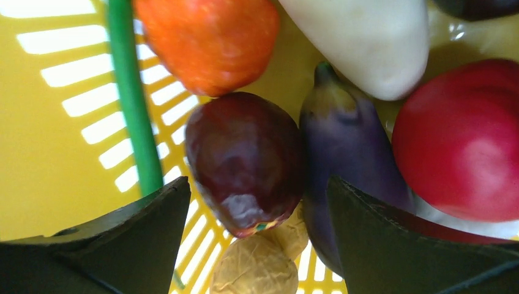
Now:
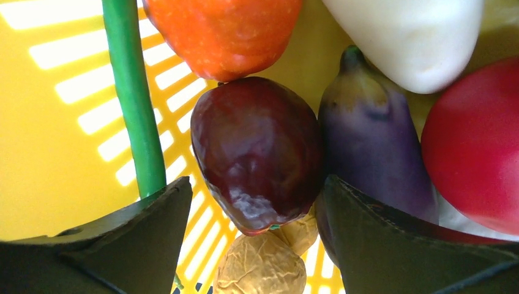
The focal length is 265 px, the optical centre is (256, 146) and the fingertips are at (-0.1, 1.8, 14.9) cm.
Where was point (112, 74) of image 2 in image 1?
[116, 90]
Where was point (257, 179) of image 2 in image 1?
[243, 179]
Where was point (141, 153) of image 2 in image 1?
[142, 160]
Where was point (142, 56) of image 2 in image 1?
[140, 76]
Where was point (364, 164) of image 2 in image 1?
[341, 164]
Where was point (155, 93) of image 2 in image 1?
[152, 108]
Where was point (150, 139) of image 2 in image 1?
[148, 148]
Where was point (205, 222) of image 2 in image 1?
[200, 229]
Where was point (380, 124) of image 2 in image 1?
[352, 127]
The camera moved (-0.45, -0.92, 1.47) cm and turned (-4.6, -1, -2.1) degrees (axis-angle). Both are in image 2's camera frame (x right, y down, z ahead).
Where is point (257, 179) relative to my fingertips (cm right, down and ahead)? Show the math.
In image 1: (243, 179)
Lens distortion: small
With the camera's turn undone = (243, 179) rotated by (4.6, 1, 2.1) degrees = (247, 157)
Shift in y = 157 - 179 = -22 px
Pixels from centre = 157 - 146 = 11 px
Depth = (focal length · move down - pixels from centre · move ahead) / shift = (265 · (-0.92) - 11 · 1.47) / (-22) = (-243.8 - 16.17) / (-22) = -259.97 / (-22) = 11.8 cm
Right of the camera = (x - centre x) · depth / focal length = (257 - 256) · 11.8 / 265 = 0.0 cm
Down from the camera = (y - centre y) · depth / focal length = (179 - 146) · 11.8 / 265 = 1.5 cm
From the fingertips = (right, down, depth) - fingertips = (0.0, 1.5, 11.8) - (-0.1, 1.8, 14.9) = (0.1, -0.3, -3.1) cm
Between the fingers? no
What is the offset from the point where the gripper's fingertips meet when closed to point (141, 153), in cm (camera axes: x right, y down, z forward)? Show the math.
In image 1: (142, 160)
Lens distortion: small
With the camera's turn undone = (142, 160) rotated by (4.6, 1, 2.1) degrees = (147, 135)
Shift in y = 135 - 153 = -18 px
Pixels from centre = 135 - 146 = -11 px
Depth = (focal length · move down - pixels from centre · move ahead) / shift = (265 · (-0.92) - (-11) · 1.47) / (-18) = (-243.8 - (-16.17)) / (-18) = -227.63 / (-18) = 12.6 cm
Right of the camera = (x - centre x) · depth / focal length = (141 - 256) · 12.6 / 265 = -5.5 cm
Down from the camera = (y - centre y) · depth / focal length = (153 - 146) · 12.6 / 265 = 0.3 cm
From the fingertips = (right, down, depth) - fingertips = (-5.5, 0.3, 12.6) - (-0.1, 1.8, 14.9) = (-5.4, -1.5, -2.3) cm
Between the fingers? no
